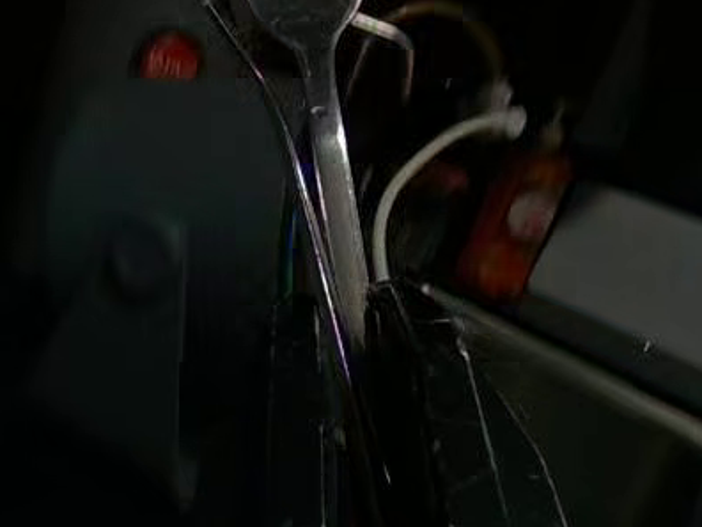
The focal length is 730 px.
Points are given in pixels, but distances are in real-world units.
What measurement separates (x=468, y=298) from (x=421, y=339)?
0.901m

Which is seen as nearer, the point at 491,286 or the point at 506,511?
the point at 506,511

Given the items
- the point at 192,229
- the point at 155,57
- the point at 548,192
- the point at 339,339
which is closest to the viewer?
the point at 339,339

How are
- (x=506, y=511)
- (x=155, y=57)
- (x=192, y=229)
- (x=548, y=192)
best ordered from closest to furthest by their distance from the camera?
1. (x=506, y=511)
2. (x=192, y=229)
3. (x=155, y=57)
4. (x=548, y=192)

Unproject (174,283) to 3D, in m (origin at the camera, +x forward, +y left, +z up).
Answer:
(0.283, 0.070, -0.008)

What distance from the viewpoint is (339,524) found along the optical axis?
0.066 m

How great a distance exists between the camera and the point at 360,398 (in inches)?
3.49

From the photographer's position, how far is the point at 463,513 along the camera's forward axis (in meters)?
0.067

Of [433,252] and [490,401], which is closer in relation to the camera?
[490,401]

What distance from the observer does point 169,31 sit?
1.318 feet

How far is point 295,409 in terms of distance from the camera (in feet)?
0.244

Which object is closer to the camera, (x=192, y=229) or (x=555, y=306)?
(x=192, y=229)

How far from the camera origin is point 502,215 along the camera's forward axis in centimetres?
94.3

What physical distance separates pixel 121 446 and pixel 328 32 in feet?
0.776

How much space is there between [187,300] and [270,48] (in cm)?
18.1

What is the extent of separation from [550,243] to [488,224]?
11.2 centimetres

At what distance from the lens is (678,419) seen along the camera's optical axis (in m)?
0.822

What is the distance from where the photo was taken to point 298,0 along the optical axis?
118 mm

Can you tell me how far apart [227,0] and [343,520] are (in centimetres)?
9.2

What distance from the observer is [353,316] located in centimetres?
9.7

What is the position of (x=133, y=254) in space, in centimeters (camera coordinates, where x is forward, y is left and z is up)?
(28.6, 8.7, 0.4)

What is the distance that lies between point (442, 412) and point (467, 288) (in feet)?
2.991

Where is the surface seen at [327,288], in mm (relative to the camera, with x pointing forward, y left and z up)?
(99, 3, -3)
